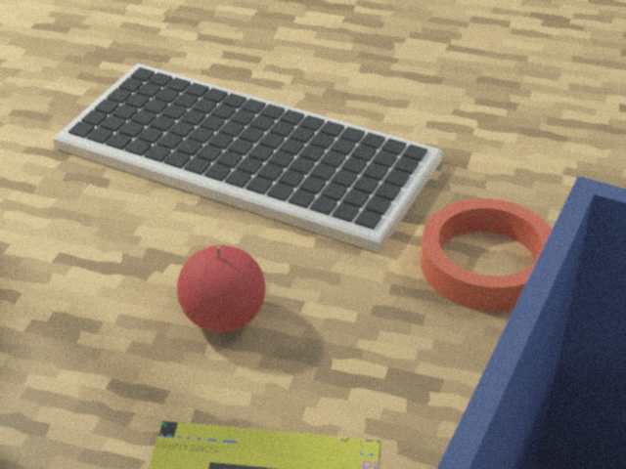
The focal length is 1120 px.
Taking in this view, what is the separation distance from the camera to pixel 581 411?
65.7 centimetres

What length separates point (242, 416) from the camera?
0.734 metres

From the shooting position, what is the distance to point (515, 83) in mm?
1031

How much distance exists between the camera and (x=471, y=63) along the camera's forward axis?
1058 mm

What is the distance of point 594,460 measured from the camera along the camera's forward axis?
0.678 meters

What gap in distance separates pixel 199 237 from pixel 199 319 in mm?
117

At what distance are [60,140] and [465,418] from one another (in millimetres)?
584

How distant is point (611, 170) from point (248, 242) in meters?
0.312

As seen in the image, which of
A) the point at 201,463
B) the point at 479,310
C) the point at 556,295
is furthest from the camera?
the point at 479,310

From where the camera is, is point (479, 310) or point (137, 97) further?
point (137, 97)

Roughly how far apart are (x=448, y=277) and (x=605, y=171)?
21.2 centimetres

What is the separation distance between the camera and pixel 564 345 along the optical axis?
2.071ft

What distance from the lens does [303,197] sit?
0.879 metres

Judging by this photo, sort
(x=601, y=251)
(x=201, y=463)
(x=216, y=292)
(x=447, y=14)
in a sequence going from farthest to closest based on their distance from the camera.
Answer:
(x=447, y=14) > (x=216, y=292) > (x=201, y=463) > (x=601, y=251)

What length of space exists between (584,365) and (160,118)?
0.465 m

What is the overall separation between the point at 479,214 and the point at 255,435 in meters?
0.309

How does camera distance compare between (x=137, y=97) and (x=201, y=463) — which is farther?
(x=137, y=97)

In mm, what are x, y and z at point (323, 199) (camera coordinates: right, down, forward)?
(8, -27, 877)

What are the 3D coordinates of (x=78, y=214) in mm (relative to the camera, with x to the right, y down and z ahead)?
(-186, -16, 890)

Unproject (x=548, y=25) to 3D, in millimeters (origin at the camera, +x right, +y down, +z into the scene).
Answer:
(233, -207, 1109)

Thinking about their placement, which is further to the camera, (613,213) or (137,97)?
(137,97)

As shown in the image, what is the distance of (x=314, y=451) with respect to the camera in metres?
0.623

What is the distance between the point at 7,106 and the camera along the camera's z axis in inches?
39.45
